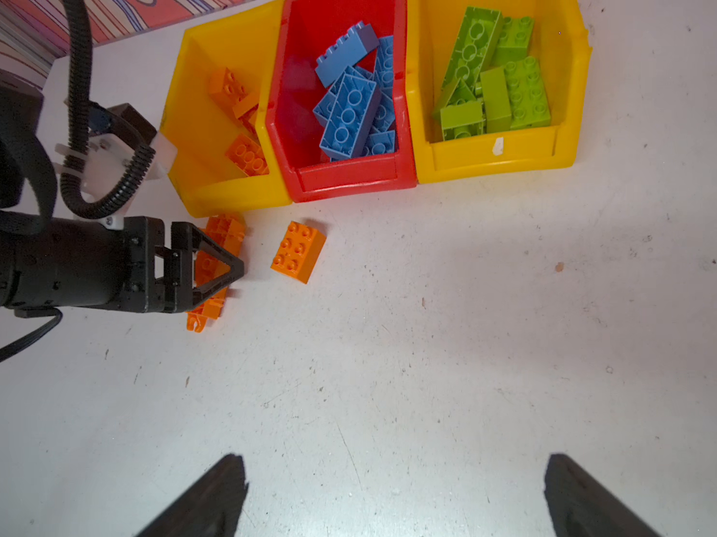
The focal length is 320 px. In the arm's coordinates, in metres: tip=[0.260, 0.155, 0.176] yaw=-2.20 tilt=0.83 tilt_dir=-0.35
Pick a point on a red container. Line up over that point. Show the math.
Red container: pixel (346, 182)
Where the gripper would land: (450, 429)
Offset right in the picture ≈ -0.075 m
Offset up in the picture ≈ 0.193 m
Picture right, in the arm's axes = (cos(yaw), sin(yaw)) = (cos(-2.20), sin(-2.20)) = (-0.589, -0.808)
Picture up, in the arm's axes = (-sin(yaw), cos(yaw)) = (0.808, -0.589)
Move = offset right * picture right + offset up * picture up = -0.075 * (-0.589, -0.808) + 0.193 * (0.808, -0.589) = (0.200, -0.053) m
Goal = tip + move = (0.260, 0.155) + (0.200, -0.053) = (0.460, 0.102) m
Distance to move = sqrt(0.200^2 + (-0.053)^2) = 0.207 m
Lined up before moving (within 0.02 m)? 0.207 >= 0.02, so no
